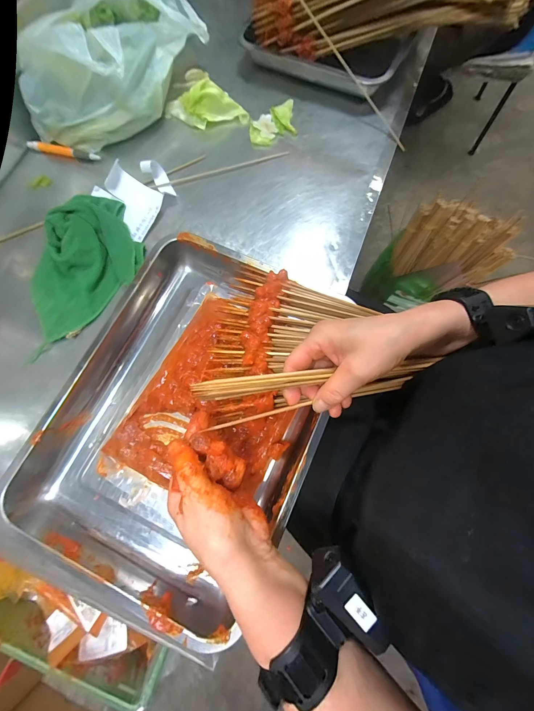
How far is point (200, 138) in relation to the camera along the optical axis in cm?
52.2

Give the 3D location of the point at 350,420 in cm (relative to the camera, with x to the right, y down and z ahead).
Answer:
(9.9, 7.6, 34.3)

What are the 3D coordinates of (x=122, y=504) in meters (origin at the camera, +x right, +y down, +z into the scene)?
(-0.169, 0.174, 0.347)

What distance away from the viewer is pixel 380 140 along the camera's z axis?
48.1 cm

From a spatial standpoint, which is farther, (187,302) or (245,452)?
(187,302)

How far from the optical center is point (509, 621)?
0.129 meters

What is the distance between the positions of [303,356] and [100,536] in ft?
0.985

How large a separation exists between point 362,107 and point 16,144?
2.039 ft

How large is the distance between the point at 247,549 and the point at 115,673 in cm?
54.4

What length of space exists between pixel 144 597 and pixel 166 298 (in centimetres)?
34.1

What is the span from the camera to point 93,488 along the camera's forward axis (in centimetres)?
35.4

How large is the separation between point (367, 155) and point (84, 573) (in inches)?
26.49

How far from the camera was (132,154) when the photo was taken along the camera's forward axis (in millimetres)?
542

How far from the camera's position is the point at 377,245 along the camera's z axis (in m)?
1.166

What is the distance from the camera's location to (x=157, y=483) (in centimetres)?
34.3

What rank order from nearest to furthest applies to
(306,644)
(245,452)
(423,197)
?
(306,644) → (245,452) → (423,197)

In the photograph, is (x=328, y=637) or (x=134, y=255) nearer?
(x=328, y=637)

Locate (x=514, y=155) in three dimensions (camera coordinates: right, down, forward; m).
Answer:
(1.041, -0.844, 1.179)

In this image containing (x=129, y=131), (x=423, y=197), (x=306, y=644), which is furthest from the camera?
(x=423, y=197)

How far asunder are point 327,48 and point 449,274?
577mm

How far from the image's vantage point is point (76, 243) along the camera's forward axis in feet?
1.342

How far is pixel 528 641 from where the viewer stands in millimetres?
122

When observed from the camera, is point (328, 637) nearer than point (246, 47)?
Yes
